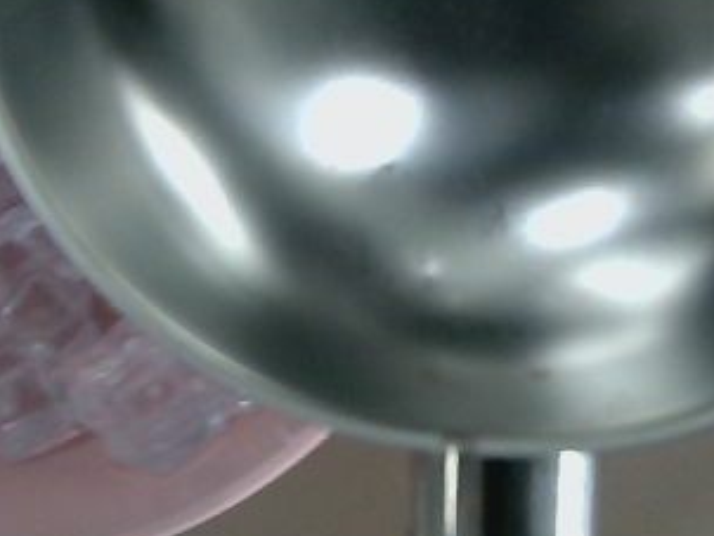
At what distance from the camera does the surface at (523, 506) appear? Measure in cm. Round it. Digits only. 10
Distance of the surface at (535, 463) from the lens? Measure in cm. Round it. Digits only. 10
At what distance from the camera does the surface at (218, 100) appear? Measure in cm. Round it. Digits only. 12
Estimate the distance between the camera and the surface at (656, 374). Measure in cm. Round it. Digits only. 11
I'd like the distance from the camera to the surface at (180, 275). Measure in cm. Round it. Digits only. 11
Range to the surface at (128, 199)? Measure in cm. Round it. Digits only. 11
